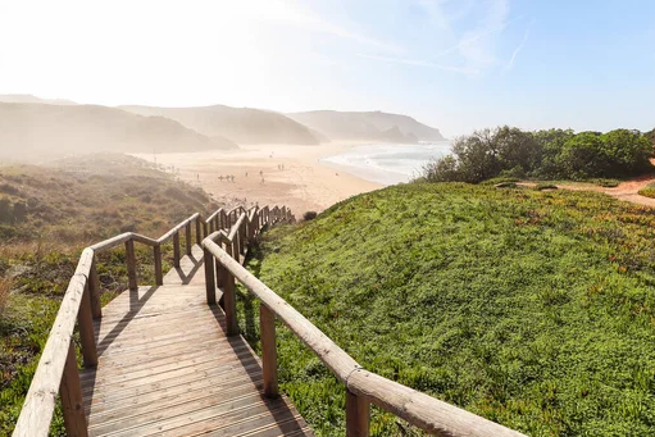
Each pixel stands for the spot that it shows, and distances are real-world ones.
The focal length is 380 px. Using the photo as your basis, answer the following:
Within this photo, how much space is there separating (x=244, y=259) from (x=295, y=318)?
749 cm

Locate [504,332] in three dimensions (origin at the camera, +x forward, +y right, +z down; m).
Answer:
(4.84, 2.29, 1.48)

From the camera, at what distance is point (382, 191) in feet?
46.9

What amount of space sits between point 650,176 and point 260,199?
1003 inches

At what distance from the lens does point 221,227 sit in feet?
38.3

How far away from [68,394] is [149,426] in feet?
2.43

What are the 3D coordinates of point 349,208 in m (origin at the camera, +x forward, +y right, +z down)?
(12.88, 0.75, -0.34)

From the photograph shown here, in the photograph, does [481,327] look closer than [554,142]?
Yes

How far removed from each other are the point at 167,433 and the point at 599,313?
500 cm

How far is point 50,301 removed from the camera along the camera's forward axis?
6429 mm

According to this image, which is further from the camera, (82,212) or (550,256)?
(82,212)

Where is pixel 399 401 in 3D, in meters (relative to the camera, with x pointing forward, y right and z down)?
(1.88, 0.36, 0.92)

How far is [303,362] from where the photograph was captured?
4940 millimetres

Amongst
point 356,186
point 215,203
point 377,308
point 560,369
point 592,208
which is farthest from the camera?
point 356,186

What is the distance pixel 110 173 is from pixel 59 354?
33.4 meters

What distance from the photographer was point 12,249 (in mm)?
9813

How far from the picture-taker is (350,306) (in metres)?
6.34

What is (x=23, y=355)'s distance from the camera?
4.74m

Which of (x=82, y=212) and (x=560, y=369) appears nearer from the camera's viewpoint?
(x=560, y=369)

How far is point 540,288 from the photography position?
214 inches

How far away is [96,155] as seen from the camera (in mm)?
52424

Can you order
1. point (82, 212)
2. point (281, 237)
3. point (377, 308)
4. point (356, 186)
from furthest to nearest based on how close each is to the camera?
point (356, 186) → point (82, 212) → point (281, 237) → point (377, 308)

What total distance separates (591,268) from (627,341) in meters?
1.71
